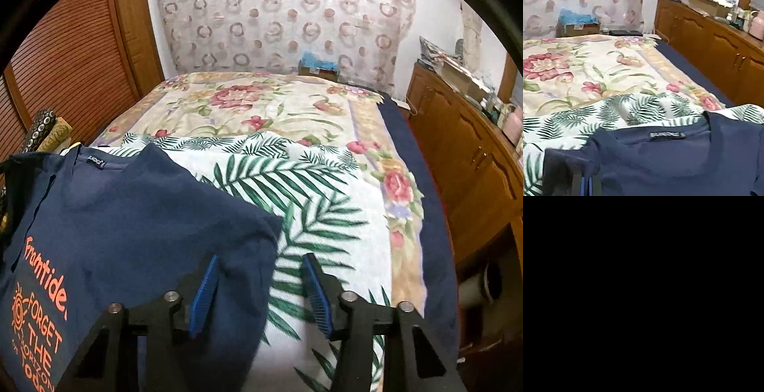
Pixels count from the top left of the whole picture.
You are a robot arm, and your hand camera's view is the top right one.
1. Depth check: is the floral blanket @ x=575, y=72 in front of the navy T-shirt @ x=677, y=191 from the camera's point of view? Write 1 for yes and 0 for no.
0
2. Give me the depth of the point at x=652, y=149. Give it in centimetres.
27 centimetres
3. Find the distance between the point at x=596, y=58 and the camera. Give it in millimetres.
1017 millimetres
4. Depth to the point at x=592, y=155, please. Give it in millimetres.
223 millimetres
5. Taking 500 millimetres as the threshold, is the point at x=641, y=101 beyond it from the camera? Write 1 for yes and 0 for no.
1
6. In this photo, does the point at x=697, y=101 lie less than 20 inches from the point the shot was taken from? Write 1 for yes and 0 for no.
0
